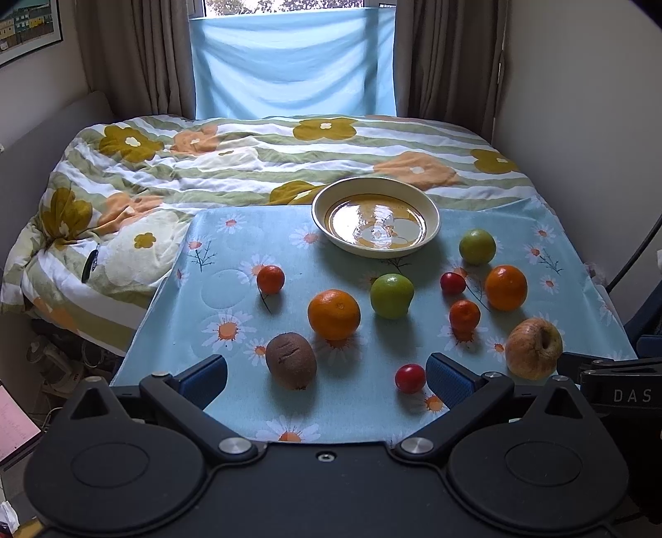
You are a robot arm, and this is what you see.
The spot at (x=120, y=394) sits 83 mm from the camera.
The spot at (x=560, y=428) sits 56 mm from the camera.
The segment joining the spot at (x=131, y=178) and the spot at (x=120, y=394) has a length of 1213 mm.
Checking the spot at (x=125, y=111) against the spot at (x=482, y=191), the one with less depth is the spot at (x=482, y=191).
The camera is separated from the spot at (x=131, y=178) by 971 mm.
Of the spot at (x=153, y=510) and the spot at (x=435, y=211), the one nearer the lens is the spot at (x=153, y=510).
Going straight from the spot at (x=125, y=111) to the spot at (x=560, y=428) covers 1977 mm.
